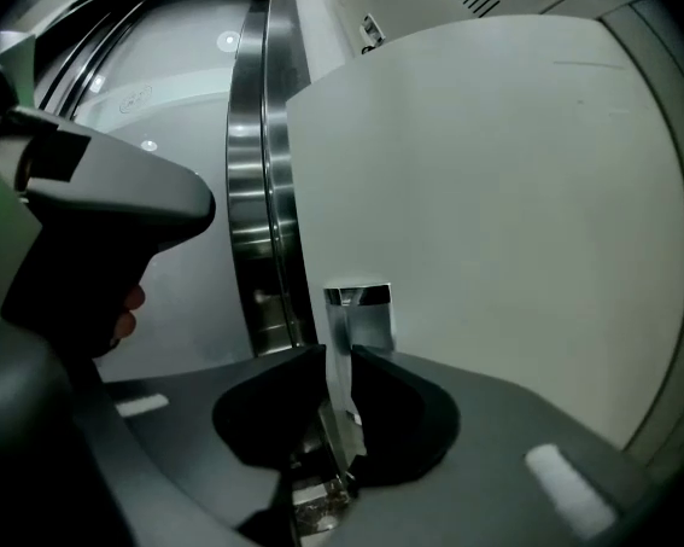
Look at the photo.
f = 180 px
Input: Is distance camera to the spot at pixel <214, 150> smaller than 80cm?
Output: Yes
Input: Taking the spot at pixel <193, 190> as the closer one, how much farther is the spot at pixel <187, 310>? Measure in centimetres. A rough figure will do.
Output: 29
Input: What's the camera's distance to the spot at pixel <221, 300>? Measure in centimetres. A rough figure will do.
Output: 37
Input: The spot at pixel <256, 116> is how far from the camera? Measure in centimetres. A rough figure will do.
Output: 36
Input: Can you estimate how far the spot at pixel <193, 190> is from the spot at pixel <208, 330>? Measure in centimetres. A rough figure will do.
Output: 43
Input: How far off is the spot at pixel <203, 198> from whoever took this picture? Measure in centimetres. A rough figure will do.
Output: 6
